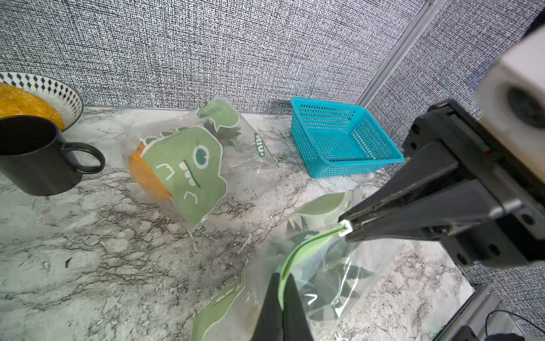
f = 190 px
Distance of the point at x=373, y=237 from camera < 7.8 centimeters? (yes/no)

No

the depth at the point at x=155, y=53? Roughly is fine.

47 centimeters

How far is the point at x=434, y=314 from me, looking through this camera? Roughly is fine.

45 centimeters

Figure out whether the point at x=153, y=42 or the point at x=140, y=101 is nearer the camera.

The point at x=153, y=42

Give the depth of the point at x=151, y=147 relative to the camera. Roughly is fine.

31 centimeters

